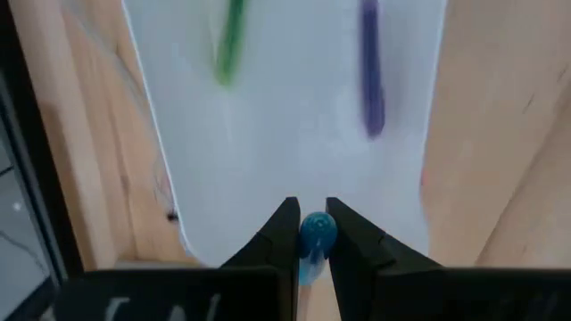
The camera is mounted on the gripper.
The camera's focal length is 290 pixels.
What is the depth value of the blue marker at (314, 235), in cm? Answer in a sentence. The distance between the lens and the blue marker at (314, 235) is 8.2 centimeters.
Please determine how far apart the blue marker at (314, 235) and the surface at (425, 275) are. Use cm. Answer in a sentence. A straight line from the blue marker at (314, 235) to the surface at (425, 275) would be 4.2 centimeters long.
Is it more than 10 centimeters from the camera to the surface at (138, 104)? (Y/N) Y.
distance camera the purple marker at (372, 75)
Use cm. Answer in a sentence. The range from the camera to the purple marker at (372, 75) is 19.0 centimeters.
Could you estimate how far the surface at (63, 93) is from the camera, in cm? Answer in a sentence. The camera is separated from the surface at (63, 93) by 22.7 centimeters.
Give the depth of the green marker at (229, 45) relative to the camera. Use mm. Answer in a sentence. Looking through the camera, the green marker at (229, 45) is about 190 millimeters away.
